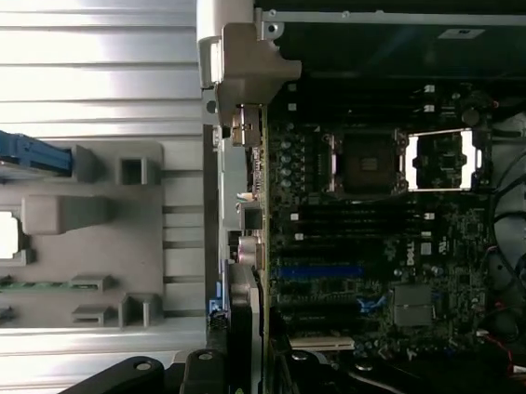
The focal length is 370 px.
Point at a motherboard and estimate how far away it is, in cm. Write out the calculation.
Position in the image: (377, 242)
Opposite edges: (377, 119), (377, 354)
Apparent span = 354 − 119 = 235 px
True span ≈ 26.2 cm
Distance = focal length × true span ÷ apparent span = 370 × 26.2 ÷ 235 = 41.3 cm
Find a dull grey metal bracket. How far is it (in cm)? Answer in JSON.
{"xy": [255, 70], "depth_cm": 12.1}
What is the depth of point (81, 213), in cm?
31.7
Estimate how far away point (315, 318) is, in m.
0.406
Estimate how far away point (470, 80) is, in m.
0.396
